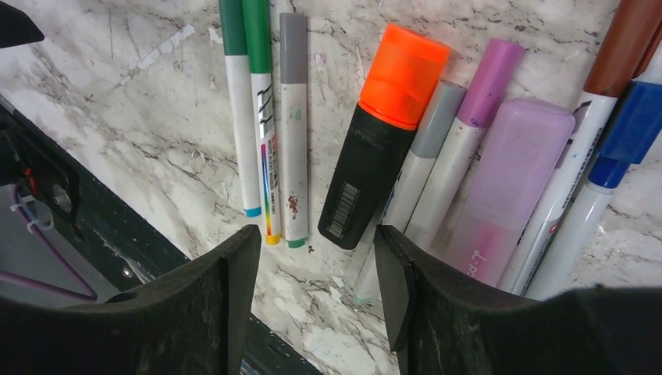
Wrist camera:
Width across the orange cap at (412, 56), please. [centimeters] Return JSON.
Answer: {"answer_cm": 2.5}
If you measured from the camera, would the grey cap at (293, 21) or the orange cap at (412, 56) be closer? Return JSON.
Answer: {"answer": "orange cap"}
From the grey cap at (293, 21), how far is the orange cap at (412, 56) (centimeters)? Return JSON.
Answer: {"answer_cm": 6.1}
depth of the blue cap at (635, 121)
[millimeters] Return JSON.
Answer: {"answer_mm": 102}
